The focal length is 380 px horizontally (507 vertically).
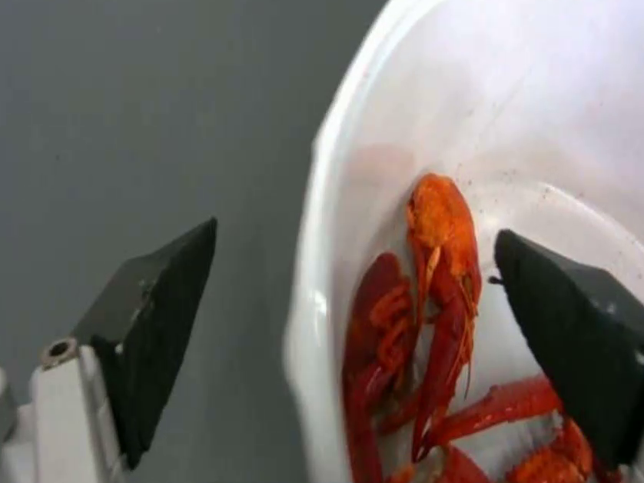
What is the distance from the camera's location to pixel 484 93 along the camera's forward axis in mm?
157

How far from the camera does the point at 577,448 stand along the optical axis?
0.140 meters

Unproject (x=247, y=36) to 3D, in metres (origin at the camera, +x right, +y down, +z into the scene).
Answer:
(-0.047, -0.097, 0.235)

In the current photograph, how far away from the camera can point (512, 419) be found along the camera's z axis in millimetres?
141

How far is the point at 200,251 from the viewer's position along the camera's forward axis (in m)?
0.119

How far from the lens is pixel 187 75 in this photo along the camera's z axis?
219mm

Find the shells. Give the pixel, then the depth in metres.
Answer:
[451,325], 0.136 metres

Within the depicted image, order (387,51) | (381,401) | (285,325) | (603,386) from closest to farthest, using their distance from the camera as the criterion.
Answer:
(603,386) < (387,51) < (381,401) < (285,325)

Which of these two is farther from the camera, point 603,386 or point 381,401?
point 381,401

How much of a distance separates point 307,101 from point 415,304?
0.119 metres

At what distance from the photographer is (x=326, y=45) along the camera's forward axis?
0.240m

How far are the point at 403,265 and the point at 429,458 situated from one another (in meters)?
0.056

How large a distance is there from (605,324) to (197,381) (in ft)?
0.476

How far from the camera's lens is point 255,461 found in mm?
153

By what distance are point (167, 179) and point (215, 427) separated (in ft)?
0.319

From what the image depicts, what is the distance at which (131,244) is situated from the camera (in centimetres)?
17.9

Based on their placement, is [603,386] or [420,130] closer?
[603,386]

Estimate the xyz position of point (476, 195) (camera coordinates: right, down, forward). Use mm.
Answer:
(76, -17, 181)
